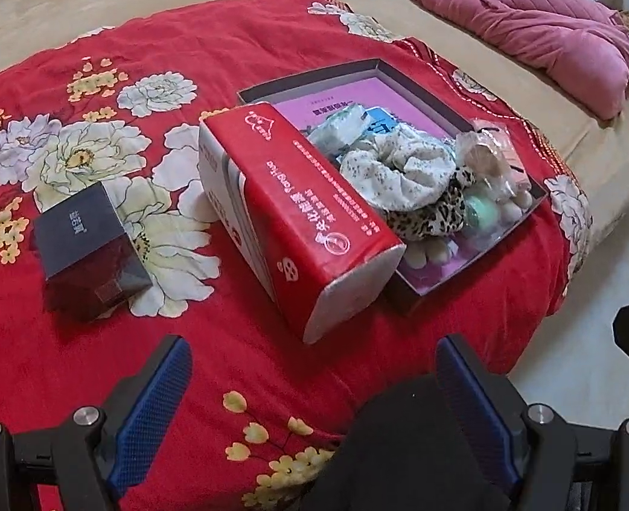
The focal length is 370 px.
(1) point (300, 17) vs the red floral blanket seen at (19, 192), which is further away
If it isn't there, say "not visible".
Solution: point (300, 17)
